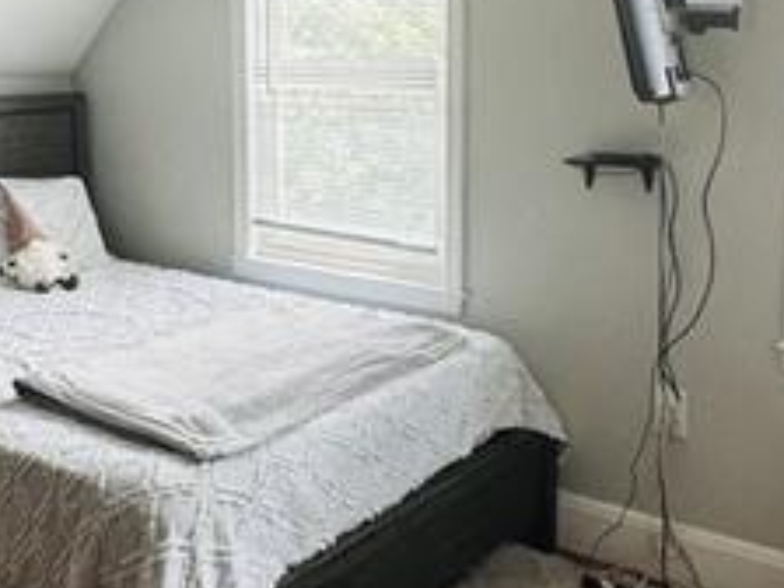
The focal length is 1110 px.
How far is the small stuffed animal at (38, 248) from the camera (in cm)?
379.9
